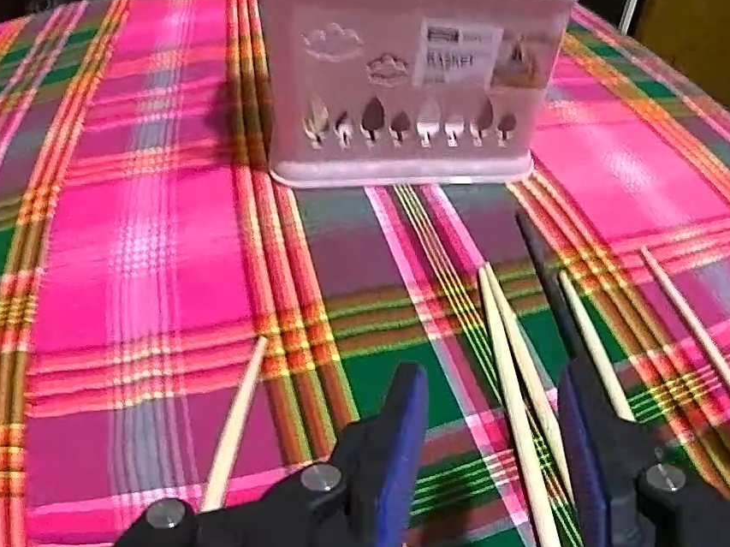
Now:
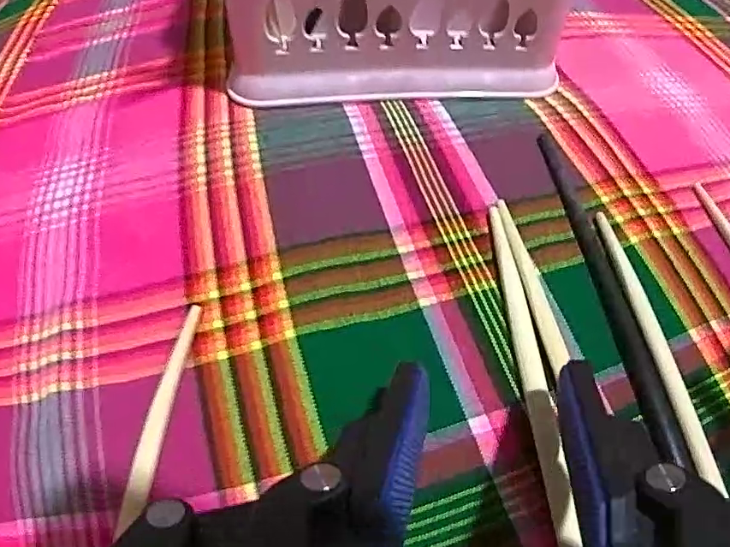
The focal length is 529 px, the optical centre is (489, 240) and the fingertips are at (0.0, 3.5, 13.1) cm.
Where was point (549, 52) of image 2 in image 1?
[526, 144]
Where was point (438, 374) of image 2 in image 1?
[441, 389]
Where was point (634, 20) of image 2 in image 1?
[600, 107]
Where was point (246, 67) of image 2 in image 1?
[288, 155]
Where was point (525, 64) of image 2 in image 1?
[506, 155]
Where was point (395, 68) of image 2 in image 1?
[405, 159]
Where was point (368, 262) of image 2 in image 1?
[390, 308]
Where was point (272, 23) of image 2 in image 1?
[310, 123]
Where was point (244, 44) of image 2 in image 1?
[287, 139]
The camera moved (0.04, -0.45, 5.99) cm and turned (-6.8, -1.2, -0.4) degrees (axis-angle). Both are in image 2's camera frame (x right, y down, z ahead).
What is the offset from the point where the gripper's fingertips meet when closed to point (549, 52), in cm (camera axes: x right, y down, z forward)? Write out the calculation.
Match in image 1: (526, 144)
Lens distortion: too large to triangulate
Estimated depth ≈ 21.6 cm
Right of the camera ≈ 2.6 cm
Down from the camera ≈ -8.1 cm
Offset = (right, down, depth) - fingertips = (2.6, -8.1, 21.6) - (0.0, 3.5, 13.1) = (2.6, -11.6, 8.5) cm
Between the fingers? no
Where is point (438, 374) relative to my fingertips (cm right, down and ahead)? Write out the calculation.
Match in image 1: (441, 389)
Lens distortion: small
With the camera's turn undone = (441, 389) rotated by (6.8, 1.2, 0.4) degrees = (452, 323)
Parallax in y = 323 - 374 = -51 px
Pixels from centre = 323 - 240 = 83 px
Depth = (focal length * move down - pixels from centre * move ahead) / parallax = (529 * (-0.45) - 83 * 5.99) / (-51) = (-238.05 - 497.17) / (-51) = -735.22 / (-51) = 14.4 cm
Right of the camera = (x - centre x) * depth / focal length = (438 - 489) * 14.4 / 529 = -1.4 cm
Down from the camera = (y - centre y) * depth / focal length = (374 - 240) * 14.4 / 529 = 3.6 cm
Offset = (right, down, depth) - fingertips = (-1.4, 3.6, 14.4) - (0.0, 3.5, 13.1) = (-1.4, 0.1, 1.3) cm
Between the fingers? maybe
